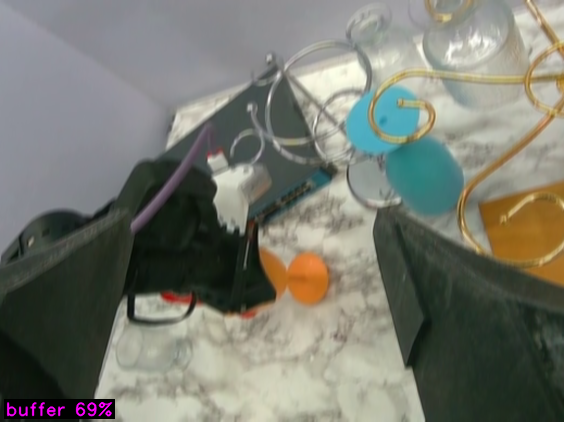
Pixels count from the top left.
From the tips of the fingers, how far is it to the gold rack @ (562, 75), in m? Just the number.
0.221
